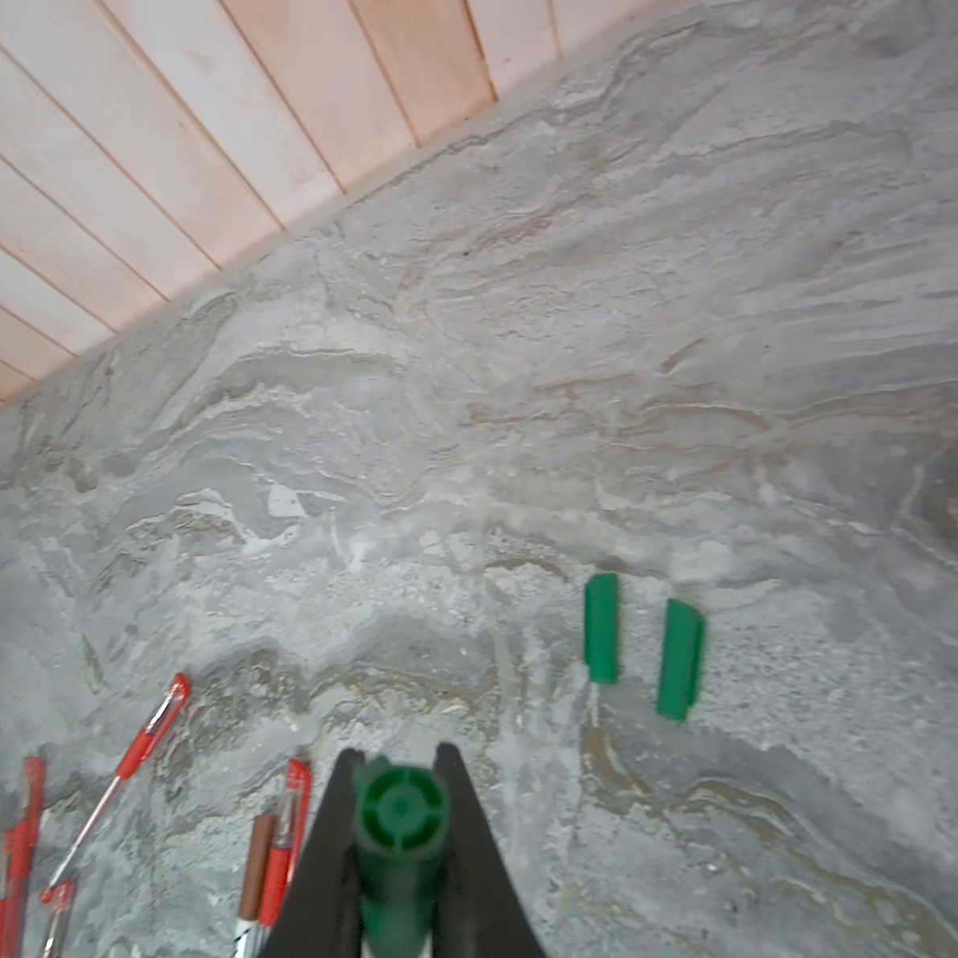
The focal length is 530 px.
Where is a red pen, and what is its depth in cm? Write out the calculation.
Pixel: (156, 726)
Endpoints: (40, 895), (187, 680)
Apparent size = sqrt((187 - 40)**2 + (895 - 680)**2) = 260 px
Actual size ~ 15.7 cm
Depth = focal length * actual size / apparent size = 530 * 15.7 / 260 = 32.0 cm
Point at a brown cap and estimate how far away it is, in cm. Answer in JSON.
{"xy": [263, 820], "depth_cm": 27.2}
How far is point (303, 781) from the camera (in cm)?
27.3
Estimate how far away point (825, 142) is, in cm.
25.7
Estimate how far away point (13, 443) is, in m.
0.573
